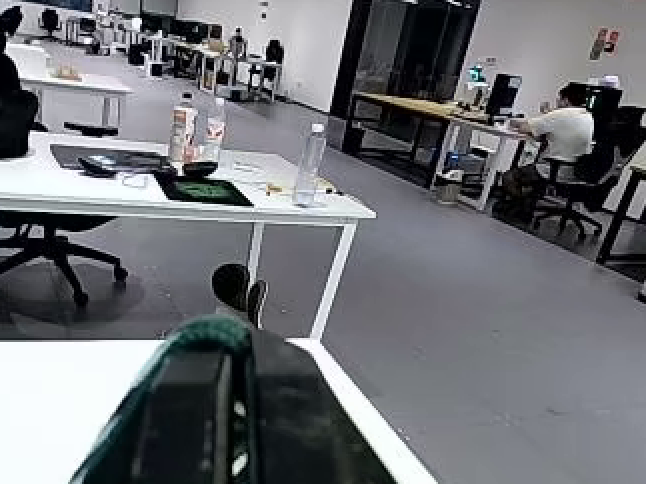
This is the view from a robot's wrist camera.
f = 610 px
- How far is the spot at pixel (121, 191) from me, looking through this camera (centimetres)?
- The spot at pixel (121, 191) sits about 133.0cm away.
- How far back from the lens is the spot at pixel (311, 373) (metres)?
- Looks like 0.081m.
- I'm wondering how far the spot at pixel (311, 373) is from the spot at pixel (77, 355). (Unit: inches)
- Best guess: 28.4in.
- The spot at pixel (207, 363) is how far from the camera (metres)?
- Somewhere near 0.083m.
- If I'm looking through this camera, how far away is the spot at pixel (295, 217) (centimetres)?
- About 146.8cm.
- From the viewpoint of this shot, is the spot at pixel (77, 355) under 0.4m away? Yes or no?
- No.
